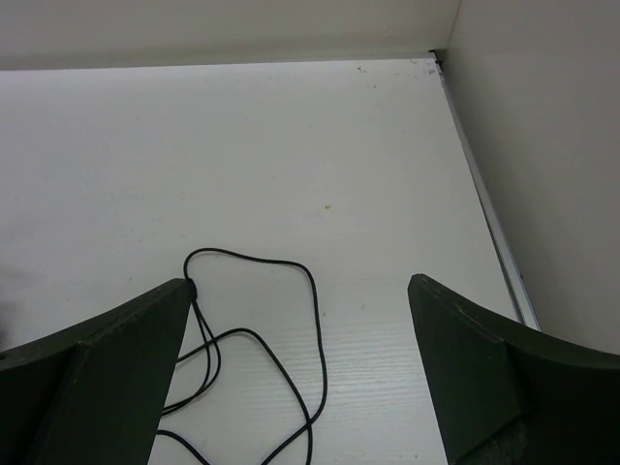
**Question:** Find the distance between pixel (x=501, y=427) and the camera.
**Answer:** Maybe 7.7 centimetres.

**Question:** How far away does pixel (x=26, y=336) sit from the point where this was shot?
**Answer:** Maybe 34.8 centimetres.

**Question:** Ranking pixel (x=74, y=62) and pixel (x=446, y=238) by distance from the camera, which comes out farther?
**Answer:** Pixel (x=74, y=62) is more distant.

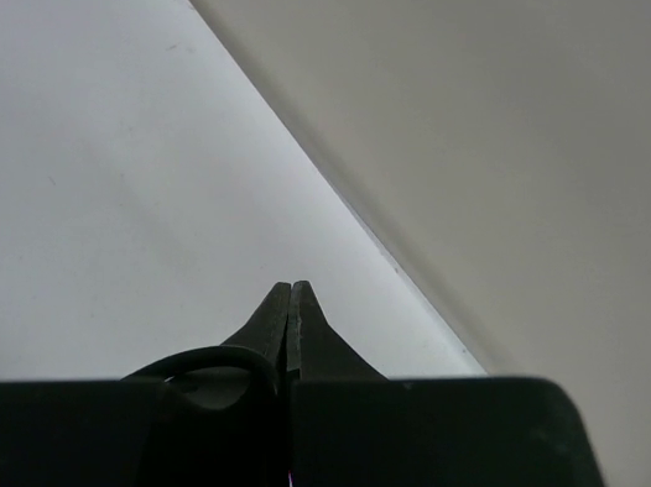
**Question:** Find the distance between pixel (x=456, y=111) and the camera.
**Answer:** Maybe 46.4 centimetres.

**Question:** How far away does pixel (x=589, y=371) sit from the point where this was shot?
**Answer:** Maybe 51.8 centimetres.

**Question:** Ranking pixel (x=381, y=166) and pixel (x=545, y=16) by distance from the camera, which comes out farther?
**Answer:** Pixel (x=381, y=166) is more distant.

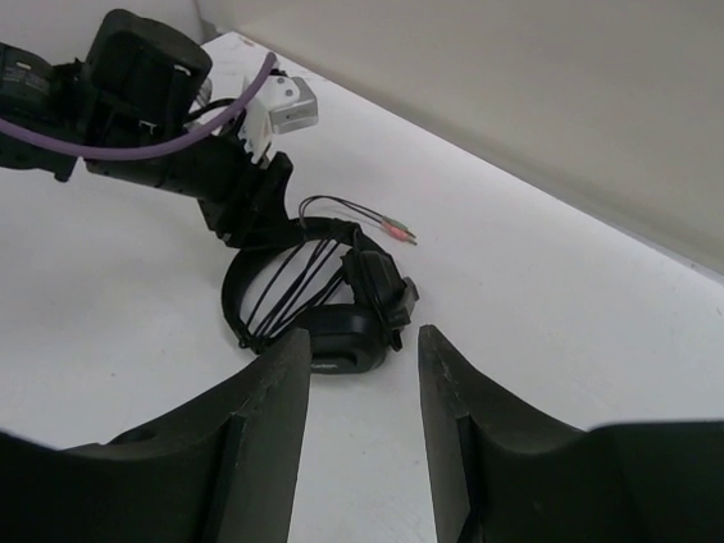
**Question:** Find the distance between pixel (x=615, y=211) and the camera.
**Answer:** Maybe 57.0 centimetres.

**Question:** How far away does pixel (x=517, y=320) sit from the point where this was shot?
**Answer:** Maybe 49.1 centimetres.

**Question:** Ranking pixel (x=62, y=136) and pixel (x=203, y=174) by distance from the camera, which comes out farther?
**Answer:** Pixel (x=203, y=174) is more distant.

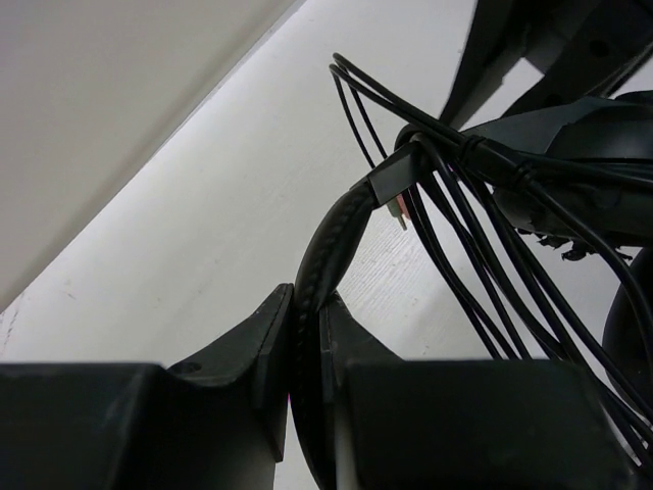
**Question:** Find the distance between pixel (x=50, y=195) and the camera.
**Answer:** Maybe 52.4 centimetres.

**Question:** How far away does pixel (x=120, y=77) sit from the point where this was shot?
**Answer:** Maybe 50.8 centimetres.

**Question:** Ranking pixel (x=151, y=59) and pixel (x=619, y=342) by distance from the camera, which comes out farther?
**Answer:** Pixel (x=151, y=59) is more distant.

